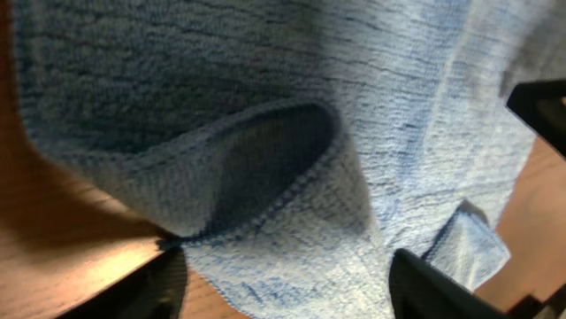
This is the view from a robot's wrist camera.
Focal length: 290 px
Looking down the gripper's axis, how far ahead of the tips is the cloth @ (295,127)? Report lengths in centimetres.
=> 2.9 cm more.
